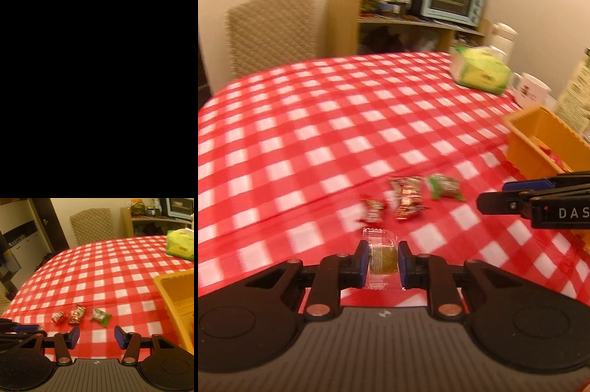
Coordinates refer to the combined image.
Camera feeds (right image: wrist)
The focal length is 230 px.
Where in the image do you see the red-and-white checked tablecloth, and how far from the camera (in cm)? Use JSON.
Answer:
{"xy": [300, 126], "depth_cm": 30.7}

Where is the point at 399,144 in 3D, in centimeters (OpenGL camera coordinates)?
(0.7, 7.3, -31.2)

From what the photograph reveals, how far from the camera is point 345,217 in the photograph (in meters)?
0.226

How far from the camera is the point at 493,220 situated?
25.5 centimetres

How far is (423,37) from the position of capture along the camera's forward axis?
1.144 metres

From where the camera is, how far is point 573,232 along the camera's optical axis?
10.17 inches

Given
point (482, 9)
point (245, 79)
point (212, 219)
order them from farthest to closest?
point (482, 9), point (245, 79), point (212, 219)

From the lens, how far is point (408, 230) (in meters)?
0.230

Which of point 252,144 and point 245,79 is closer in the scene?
point 252,144

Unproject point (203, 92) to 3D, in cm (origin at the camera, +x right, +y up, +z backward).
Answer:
(-214.1, 115.9, -163.8)

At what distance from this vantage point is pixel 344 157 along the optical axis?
27.9cm

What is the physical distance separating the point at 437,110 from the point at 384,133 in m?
0.135

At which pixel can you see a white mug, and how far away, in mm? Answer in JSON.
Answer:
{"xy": [531, 90], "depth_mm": 438}

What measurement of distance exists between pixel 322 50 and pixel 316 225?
4.247 feet

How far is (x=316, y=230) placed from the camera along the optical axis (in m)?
0.212

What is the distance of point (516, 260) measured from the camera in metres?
0.225

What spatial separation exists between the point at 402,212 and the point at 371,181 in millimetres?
54

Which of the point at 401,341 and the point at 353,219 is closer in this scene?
the point at 401,341

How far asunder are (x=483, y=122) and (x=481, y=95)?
0.443 feet
